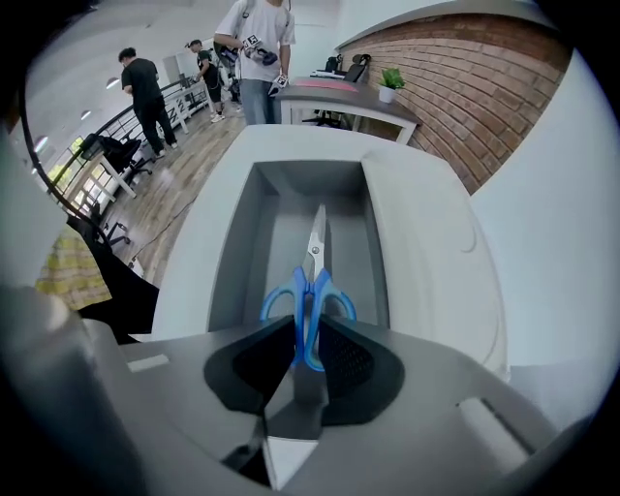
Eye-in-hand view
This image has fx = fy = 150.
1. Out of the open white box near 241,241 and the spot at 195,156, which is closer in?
the open white box near 241,241
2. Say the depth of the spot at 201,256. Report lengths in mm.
161 mm
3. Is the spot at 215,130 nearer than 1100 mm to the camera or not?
no
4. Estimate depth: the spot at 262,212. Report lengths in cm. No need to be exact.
19 cm
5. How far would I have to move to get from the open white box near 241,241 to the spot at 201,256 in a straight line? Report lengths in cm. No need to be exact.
7 cm
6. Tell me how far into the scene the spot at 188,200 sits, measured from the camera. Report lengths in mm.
1118 mm
